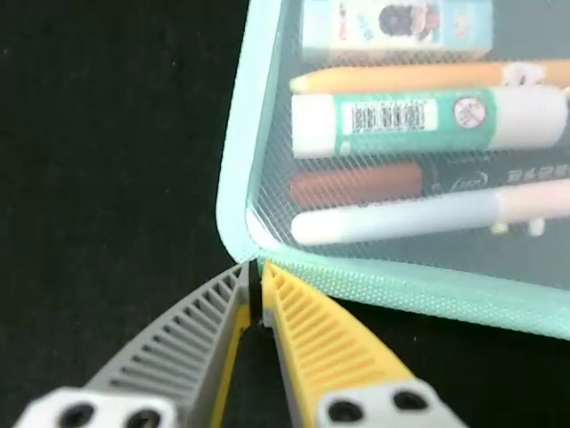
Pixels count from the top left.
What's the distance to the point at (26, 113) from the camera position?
17 cm
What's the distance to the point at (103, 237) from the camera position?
16 cm
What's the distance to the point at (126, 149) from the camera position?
17 cm
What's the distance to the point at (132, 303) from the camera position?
15 cm
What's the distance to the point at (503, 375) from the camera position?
14 cm
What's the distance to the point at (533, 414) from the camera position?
14 cm
